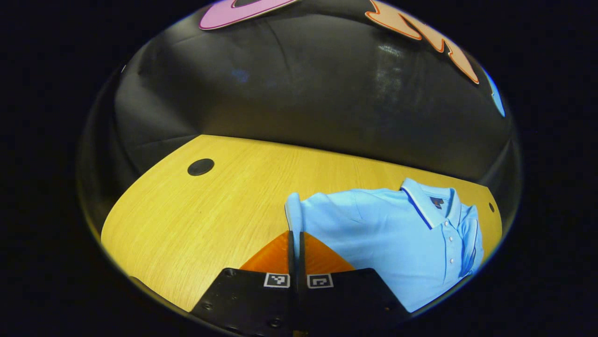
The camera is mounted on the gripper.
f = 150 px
Let me know the depth of pixel (x=342, y=73).

About 181 millimetres.

How far back from the lens is pixel (x=197, y=91)?

About 225 millimetres.

Distance between pixel (x=261, y=207) and pixel (x=400, y=103) please

About 287 millimetres.

